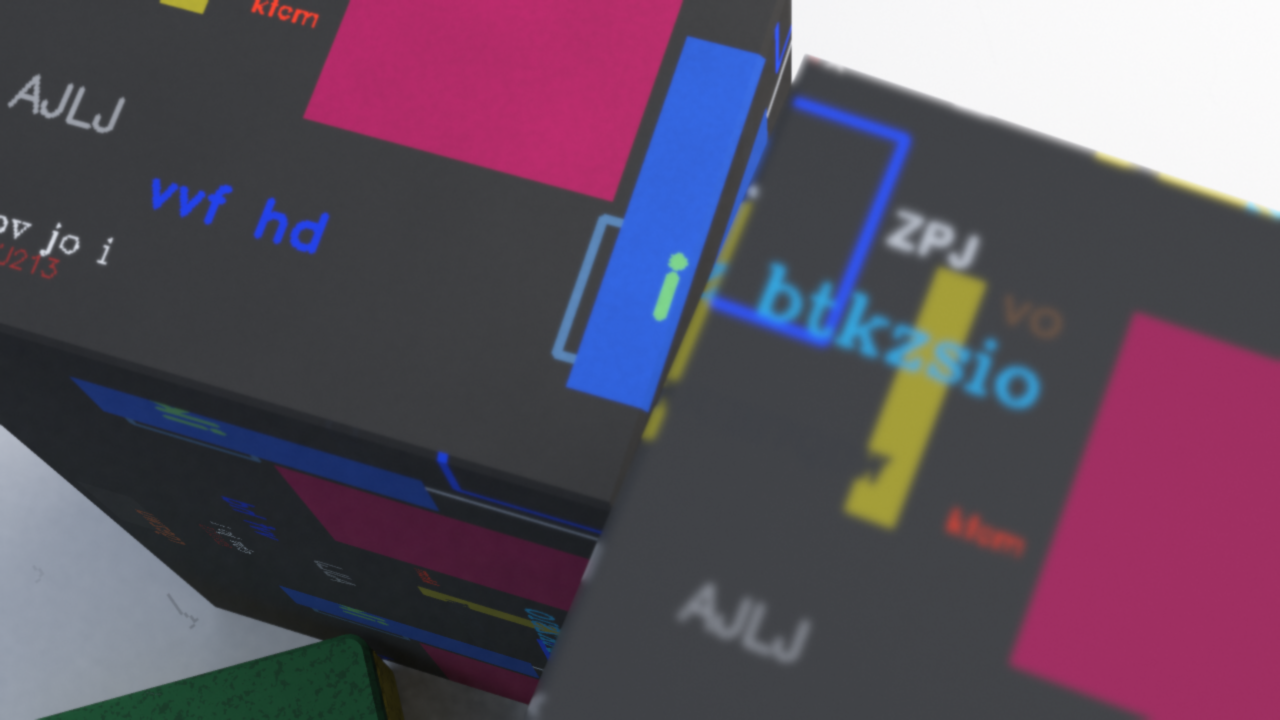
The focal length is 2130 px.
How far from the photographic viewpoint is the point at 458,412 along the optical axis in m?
0.229

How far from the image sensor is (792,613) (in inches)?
5.37

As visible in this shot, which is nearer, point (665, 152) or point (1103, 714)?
point (1103, 714)

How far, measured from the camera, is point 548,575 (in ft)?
0.882

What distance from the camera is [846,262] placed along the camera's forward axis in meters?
0.144

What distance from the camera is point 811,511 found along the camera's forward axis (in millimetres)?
139

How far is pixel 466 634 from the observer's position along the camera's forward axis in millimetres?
335

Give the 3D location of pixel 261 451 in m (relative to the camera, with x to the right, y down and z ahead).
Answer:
(-0.045, 0.011, 0.253)

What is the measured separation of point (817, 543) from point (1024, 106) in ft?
0.981

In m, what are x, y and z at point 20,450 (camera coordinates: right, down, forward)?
(-0.120, 0.018, 0.413)

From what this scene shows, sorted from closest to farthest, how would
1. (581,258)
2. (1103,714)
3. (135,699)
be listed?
(1103,714) → (581,258) → (135,699)

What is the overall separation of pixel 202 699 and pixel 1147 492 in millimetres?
257

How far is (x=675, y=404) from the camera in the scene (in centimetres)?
14.2

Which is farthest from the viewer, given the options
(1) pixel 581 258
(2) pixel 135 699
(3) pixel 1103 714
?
(2) pixel 135 699

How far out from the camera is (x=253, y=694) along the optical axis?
0.366m

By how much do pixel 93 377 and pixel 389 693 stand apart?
0.484ft

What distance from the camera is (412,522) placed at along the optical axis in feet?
0.867

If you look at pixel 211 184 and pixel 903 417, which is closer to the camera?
pixel 903 417

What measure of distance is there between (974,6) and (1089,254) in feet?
0.976

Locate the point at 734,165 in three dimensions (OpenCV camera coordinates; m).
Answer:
(0.011, -0.022, 0.241)

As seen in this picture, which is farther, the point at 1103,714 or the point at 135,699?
the point at 135,699

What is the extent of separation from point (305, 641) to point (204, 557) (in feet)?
0.184

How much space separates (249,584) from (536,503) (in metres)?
0.139
